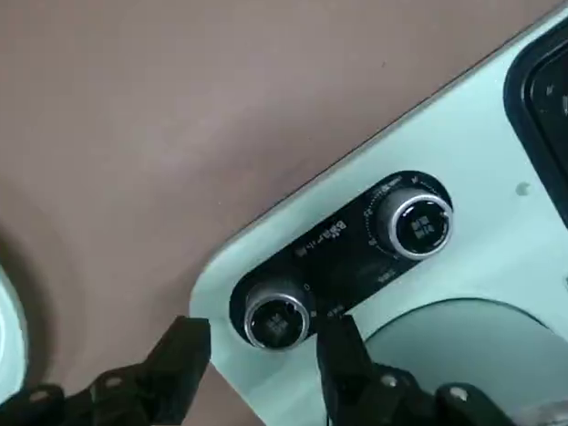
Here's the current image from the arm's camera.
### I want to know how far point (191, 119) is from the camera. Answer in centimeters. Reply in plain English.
The distance between the lens and point (191, 119) is 22.4 cm.

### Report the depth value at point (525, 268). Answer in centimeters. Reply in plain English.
From where the picture was taken, point (525, 268) is about 19.3 cm away.

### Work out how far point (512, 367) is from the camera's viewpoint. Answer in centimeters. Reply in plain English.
Relative to the camera, point (512, 367) sits at a depth of 14.5 cm.

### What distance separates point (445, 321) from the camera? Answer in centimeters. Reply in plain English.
The estimated depth of point (445, 321) from the camera is 18.1 cm.

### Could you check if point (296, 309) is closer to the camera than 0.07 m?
no

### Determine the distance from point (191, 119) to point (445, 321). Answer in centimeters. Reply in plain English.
The estimated distance from point (445, 321) to point (191, 119) is 18.8 cm.

